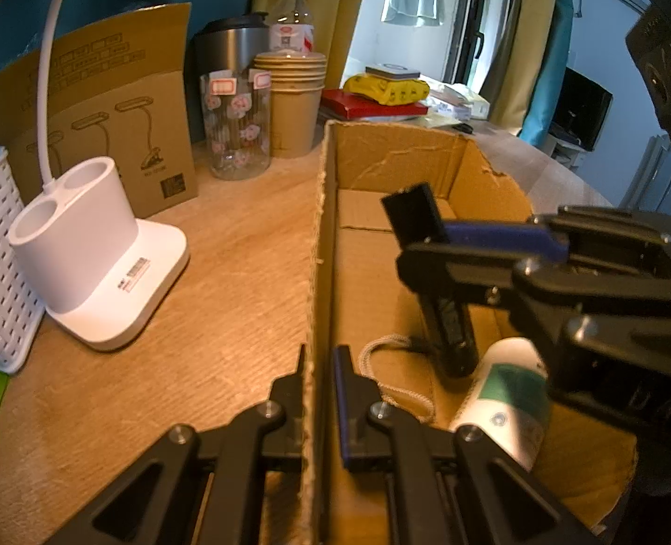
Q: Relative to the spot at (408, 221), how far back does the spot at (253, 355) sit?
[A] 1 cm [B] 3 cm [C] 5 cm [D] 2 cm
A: [B]
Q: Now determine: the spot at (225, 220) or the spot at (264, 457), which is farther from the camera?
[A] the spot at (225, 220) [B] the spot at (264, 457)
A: [A]
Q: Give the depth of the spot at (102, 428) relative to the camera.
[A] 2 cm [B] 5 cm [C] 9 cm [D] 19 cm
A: [C]
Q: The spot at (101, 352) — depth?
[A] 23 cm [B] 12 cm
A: [B]
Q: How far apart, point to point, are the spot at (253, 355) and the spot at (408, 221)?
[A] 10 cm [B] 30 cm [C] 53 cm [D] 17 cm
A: [A]
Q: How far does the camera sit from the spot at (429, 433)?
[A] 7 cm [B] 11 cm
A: [A]
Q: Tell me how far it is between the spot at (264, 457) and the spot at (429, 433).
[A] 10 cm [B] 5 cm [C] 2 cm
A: [B]
